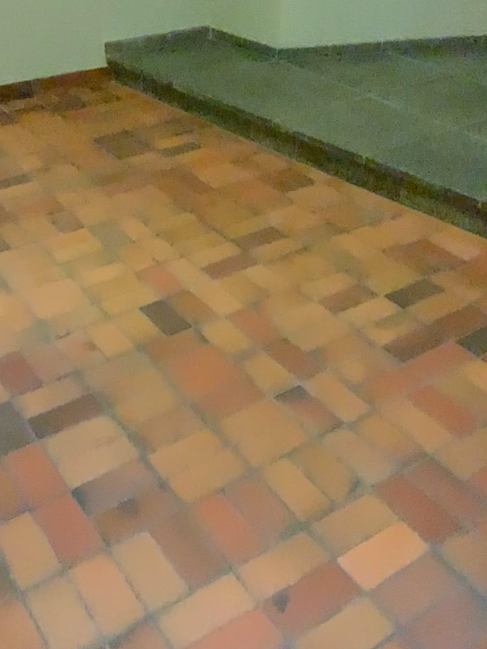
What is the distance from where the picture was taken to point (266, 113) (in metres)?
3.60

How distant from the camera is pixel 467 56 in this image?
4.27 m

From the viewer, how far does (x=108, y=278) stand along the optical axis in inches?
104

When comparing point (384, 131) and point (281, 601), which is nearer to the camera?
point (281, 601)

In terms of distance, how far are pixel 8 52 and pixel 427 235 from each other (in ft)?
8.19

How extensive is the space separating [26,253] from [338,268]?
1.14 metres

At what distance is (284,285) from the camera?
2607 mm

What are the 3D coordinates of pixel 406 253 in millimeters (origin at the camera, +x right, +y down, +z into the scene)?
(595, -260, 2795)

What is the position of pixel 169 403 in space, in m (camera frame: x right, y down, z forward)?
(-0.21, 0.22, 2.11)

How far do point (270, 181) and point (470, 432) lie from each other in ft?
5.39

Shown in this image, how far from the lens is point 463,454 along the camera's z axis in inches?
77.5

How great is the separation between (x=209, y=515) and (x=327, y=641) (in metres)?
0.40

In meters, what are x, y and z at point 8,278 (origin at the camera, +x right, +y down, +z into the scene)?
(-0.82, -0.16, 2.64)

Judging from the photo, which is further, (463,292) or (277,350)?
(463,292)

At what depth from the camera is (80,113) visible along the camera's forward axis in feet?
12.9

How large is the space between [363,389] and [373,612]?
27.7 inches

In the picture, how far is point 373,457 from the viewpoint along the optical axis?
6.42 ft

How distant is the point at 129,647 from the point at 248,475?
520 mm

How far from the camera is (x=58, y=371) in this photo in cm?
222

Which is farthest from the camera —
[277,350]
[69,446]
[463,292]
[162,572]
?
[463,292]

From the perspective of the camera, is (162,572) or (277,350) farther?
(277,350)

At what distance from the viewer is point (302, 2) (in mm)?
4066

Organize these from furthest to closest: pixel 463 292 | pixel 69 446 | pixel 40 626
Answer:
pixel 463 292 → pixel 69 446 → pixel 40 626
